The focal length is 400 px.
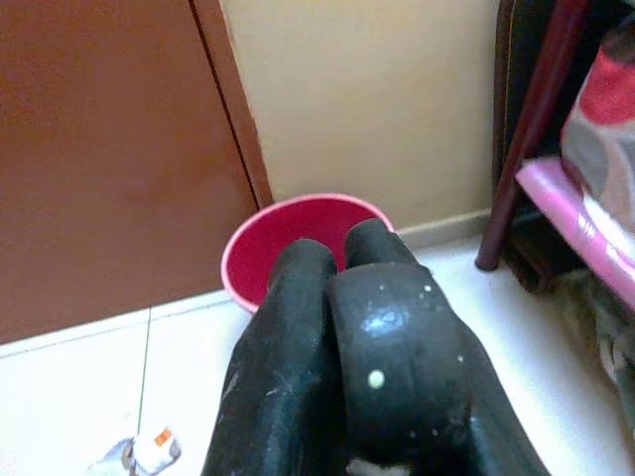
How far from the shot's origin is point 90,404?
83.9 cm

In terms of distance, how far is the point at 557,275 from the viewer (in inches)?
30.44

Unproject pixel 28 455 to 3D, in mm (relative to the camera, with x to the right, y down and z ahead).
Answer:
(-568, 432, 786)

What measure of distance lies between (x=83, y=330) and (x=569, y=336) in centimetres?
107.8

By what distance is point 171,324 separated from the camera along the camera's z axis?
945 millimetres

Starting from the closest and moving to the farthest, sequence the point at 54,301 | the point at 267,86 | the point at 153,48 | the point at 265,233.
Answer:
the point at 153,48, the point at 267,86, the point at 265,233, the point at 54,301

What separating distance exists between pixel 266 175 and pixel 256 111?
125mm

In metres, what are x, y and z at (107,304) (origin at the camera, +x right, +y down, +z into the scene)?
(-0.499, 0.167, 0.946)

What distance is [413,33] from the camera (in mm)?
621

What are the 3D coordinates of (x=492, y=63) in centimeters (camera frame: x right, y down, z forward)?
(29.0, -28.5, 67.4)

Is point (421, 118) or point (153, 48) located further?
point (421, 118)

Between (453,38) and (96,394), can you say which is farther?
(96,394)

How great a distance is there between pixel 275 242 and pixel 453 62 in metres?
0.45

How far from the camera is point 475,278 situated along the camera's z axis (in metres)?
0.92

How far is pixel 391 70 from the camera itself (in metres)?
0.66

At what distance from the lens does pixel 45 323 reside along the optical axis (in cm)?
95.8

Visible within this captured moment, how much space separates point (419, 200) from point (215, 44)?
0.52 metres

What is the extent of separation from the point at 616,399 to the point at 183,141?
0.88m

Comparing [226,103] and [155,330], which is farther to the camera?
[155,330]

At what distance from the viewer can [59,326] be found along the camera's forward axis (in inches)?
38.33

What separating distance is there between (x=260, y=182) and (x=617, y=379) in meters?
0.71

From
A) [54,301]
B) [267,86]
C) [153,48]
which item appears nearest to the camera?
[153,48]

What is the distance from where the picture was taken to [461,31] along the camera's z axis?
2.062 feet
